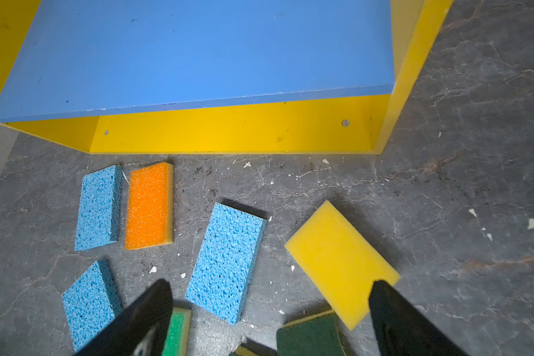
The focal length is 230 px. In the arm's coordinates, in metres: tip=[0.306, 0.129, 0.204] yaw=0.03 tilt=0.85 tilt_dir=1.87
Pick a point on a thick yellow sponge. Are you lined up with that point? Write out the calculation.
Thick yellow sponge: pixel (340, 261)
Spot straight below the gripper: (313, 262)
Offset right in the picture ≈ 0.029 m
Offset up in the picture ≈ 0.001 m
Picture right, in the arm's axes = (cos(yaw), sin(yaw)) = (cos(0.03), sin(0.03)) = (1.000, 0.030)
Picture up, in the arm's axes = (-sin(yaw), cos(yaw)) = (-0.030, 1.000)
Move = offset right * picture right + offset up * picture up = 0.029 * (1.000, 0.030) + 0.001 * (-0.030, 1.000) = (0.029, 0.002) m
Target = tip + move = (0.306, 0.129) + (0.029, 0.002) = (0.335, 0.131) m
Length of the move = sqrt(0.029^2 + 0.002^2) = 0.029 m
Lined up (within 0.02 m)? 0.029 >= 0.02, so no
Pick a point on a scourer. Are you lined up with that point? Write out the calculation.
Scourer: pixel (149, 225)
Spot straight below the gripper: (313, 262)
Offset right in the picture ≈ -0.235 m
Offset up in the picture ≈ 0.043 m
Picture right, in the arm's axes = (cos(yaw), sin(yaw)) = (cos(0.03), sin(0.03)) = (1.000, 0.030)
Picture up, in the arm's axes = (-sin(yaw), cos(yaw)) = (-0.030, 1.000)
Move = offset right * picture right + offset up * picture up = -0.235 * (1.000, 0.030) + 0.043 * (-0.030, 1.000) = (-0.236, 0.036) m
Target = tip + move = (0.306, 0.129) + (-0.236, 0.036) = (0.070, 0.165) m
Length of the move = sqrt((-0.236)^2 + 0.036^2) = 0.239 m
Lined up (within 0.02 m)? 0.239 >= 0.02, so no
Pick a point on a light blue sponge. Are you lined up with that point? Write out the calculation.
Light blue sponge: pixel (221, 275)
Spot straight below the gripper: (313, 262)
Offset right in the picture ≈ -0.117 m
Offset up in the picture ≈ -0.017 m
Picture right, in the arm's axes = (cos(yaw), sin(yaw)) = (cos(0.03), sin(0.03)) = (1.000, 0.030)
Picture up, in the arm's axes = (-sin(yaw), cos(yaw)) = (-0.030, 1.000)
Move = offset right * picture right + offset up * picture up = -0.117 * (1.000, 0.030) + (-0.017) * (-0.030, 1.000) = (-0.116, -0.021) m
Target = tip + move = (0.306, 0.129) + (-0.116, -0.021) = (0.190, 0.108) m
Length of the move = sqrt((-0.116)^2 + (-0.021)^2) = 0.118 m
Lined up (within 0.02 m)? 0.118 >= 0.02, so no
